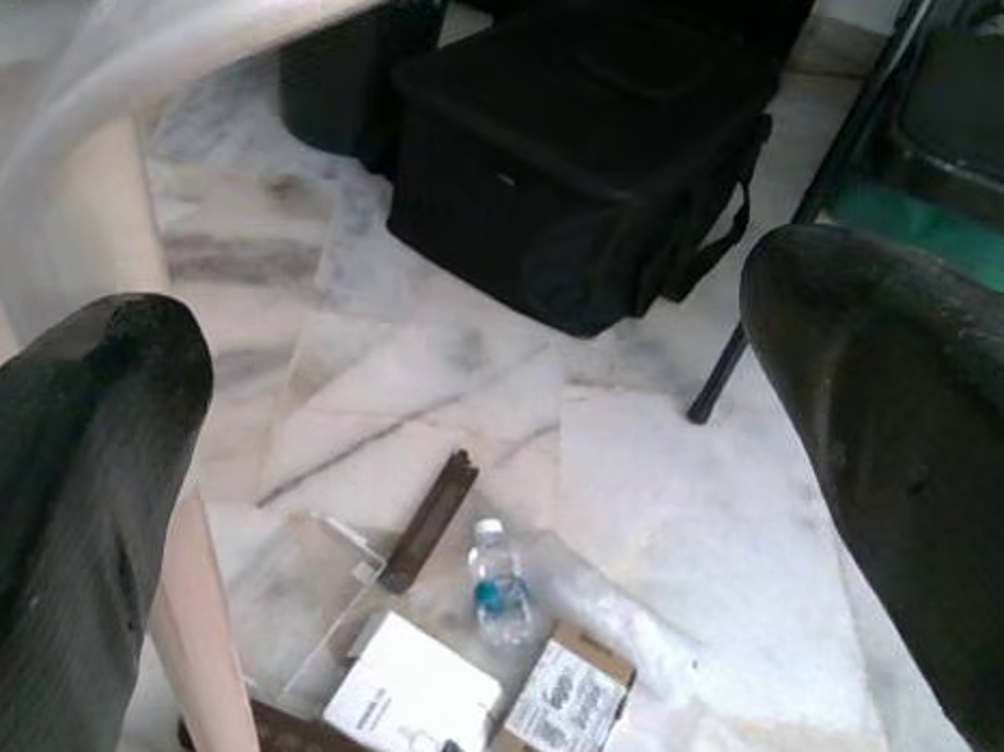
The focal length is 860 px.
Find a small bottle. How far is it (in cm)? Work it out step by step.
Location: (503, 595)
Edge pixels: (481, 519), (512, 645)
Span in pixels = sqrt((512 - 481)^2 + (645 - 519)^2) = 130 px
True span: about 12.3 cm
Distance from the camera = focal length * true span / span in pixels = 860 * 12.3 / 130 = 81.4 cm
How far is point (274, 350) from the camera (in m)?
1.023
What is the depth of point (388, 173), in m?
1.268
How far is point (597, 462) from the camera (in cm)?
95.8
